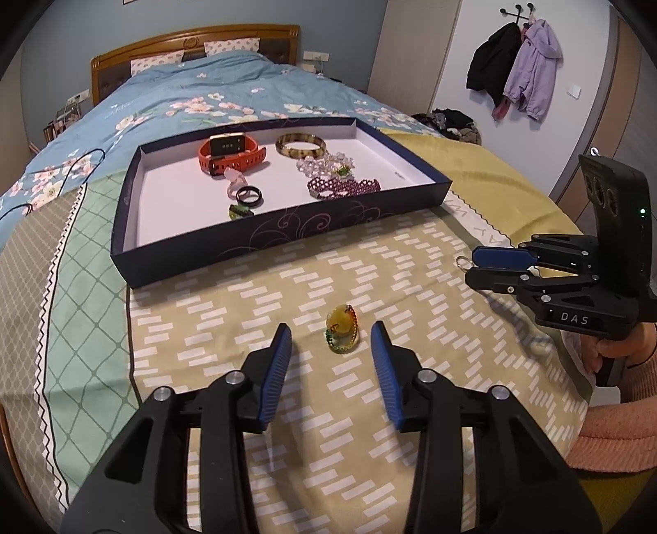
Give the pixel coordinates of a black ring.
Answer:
(249, 195)

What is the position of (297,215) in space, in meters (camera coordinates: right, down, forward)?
(-0.022, -0.033, 0.163)

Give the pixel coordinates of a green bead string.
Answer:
(343, 329)

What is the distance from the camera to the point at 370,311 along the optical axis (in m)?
0.152

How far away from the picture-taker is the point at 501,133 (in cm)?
124.2

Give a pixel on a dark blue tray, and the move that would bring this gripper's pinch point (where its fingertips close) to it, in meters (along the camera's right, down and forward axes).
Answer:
(267, 234), offset (-0.042, -0.054, 0.032)

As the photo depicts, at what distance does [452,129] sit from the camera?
4.493ft

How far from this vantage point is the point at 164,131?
39.4cm

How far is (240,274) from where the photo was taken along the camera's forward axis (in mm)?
155

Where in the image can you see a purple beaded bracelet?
[343, 187]

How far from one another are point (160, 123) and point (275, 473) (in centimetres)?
65.3

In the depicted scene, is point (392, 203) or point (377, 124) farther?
point (377, 124)

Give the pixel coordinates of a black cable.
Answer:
(70,168)

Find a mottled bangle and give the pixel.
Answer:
(301, 145)

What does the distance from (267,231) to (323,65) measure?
255.9 centimetres

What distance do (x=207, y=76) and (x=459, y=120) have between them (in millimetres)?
1682

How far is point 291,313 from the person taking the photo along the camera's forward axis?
14.3 cm

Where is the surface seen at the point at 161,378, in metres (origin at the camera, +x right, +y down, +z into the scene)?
(-0.088, 0.059, 0.099)

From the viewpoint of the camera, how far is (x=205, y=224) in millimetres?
177

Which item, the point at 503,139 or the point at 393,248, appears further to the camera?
the point at 503,139

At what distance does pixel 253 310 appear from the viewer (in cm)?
13.9

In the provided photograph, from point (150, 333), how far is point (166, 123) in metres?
0.540

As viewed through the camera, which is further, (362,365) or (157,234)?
(157,234)
